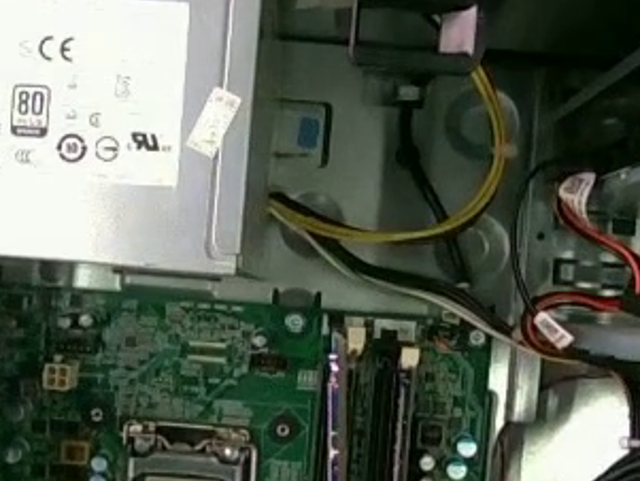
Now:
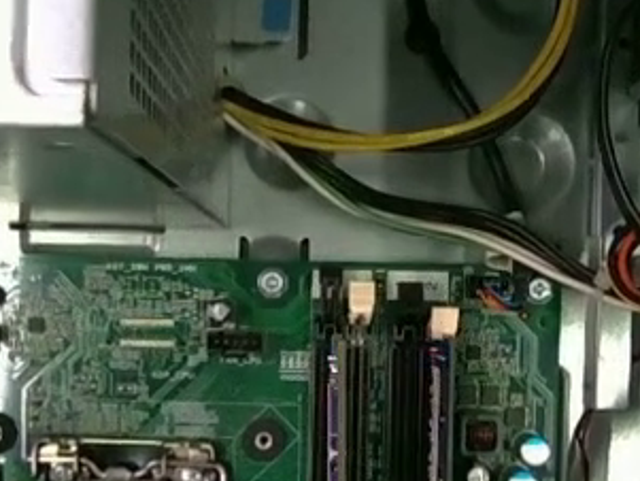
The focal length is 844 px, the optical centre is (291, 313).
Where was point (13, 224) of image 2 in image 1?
[115, 269]
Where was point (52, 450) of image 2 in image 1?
[137, 428]
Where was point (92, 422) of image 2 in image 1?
[165, 411]
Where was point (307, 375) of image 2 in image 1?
[315, 387]
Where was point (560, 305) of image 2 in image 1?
[490, 349]
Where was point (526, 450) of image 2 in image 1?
[461, 446]
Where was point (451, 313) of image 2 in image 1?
[416, 351]
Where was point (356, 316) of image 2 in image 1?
[351, 349]
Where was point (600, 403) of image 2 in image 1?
[515, 417]
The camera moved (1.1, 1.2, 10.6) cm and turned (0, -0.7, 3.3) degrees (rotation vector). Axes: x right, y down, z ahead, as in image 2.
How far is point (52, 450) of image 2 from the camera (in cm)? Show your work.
Same point in image 1: (137, 428)
Lens distortion: small
Without the rotation = (137, 428) rotated by (0, 0.7, -3.3) degrees = (154, 436)
Disparity in x = 154 - 52 = 102 px
Pixels from centre = 154 - 291 = -137 px
Depth = (focal length · move right - pixels from centre · move ahead) / disparity = (844 · 1.1 - (-137) · 10.6) / 102 = (928.4 - (-1452.2)) / 102 = 2380.6 / 102 = 23.3 cm
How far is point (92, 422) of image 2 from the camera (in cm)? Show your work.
Same point in image 1: (165, 411)
Lens distortion: small
Without the rotation = (165, 411) rotated by (0, 0.7, -3.3) degrees = (181, 418)
Disparity in x = 181 - 92 = 89 px
Pixels from centre = 181 - 291 = -110 px
Depth = (focal length · move right - pixels from centre · move ahead) / disparity = (844 · 1.1 - (-110) · 10.6) / 89 = (928.4 - (-1166)) / 89 = 2094.4 / 89 = 23.5 cm
